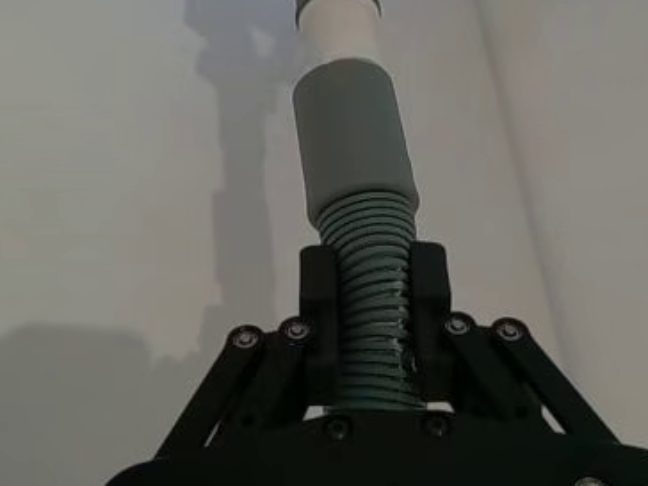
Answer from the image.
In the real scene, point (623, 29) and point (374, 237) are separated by 0.63m, point to point.
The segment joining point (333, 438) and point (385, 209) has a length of 0.07m.
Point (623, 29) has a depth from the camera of 0.69m.
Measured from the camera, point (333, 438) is 0.13m away.
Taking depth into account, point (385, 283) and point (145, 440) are 0.12m apart.
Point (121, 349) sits 0.25m from the camera.
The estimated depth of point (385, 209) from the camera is 0.18m.
